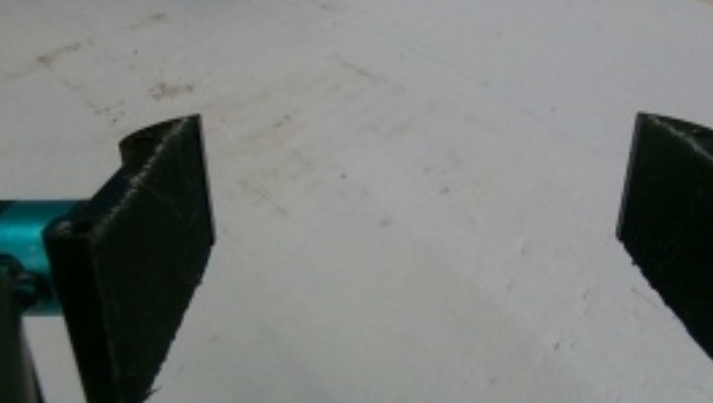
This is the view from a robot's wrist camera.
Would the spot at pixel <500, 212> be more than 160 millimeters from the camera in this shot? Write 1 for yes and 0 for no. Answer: 1
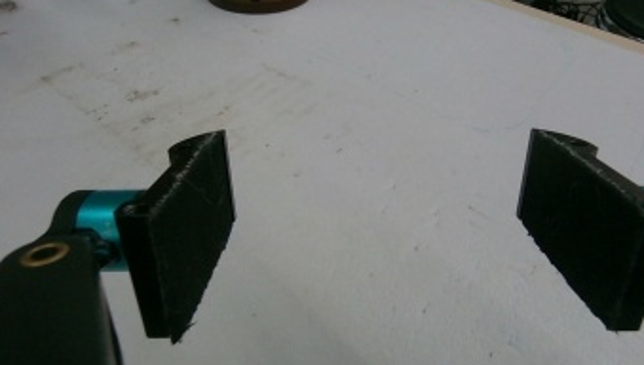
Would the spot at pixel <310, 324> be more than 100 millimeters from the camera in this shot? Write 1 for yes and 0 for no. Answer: 1
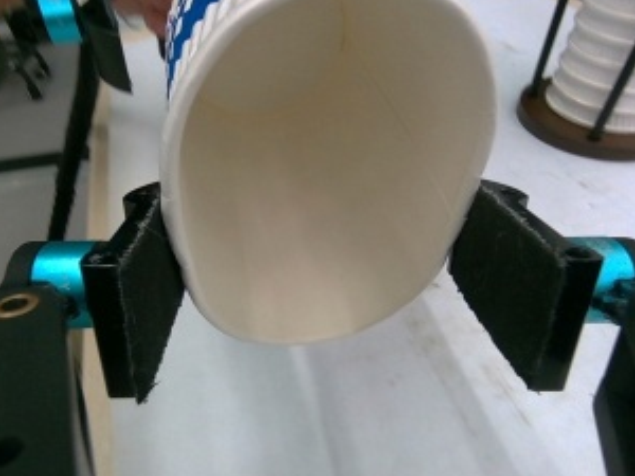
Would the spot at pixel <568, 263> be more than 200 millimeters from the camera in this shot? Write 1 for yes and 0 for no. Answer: 0
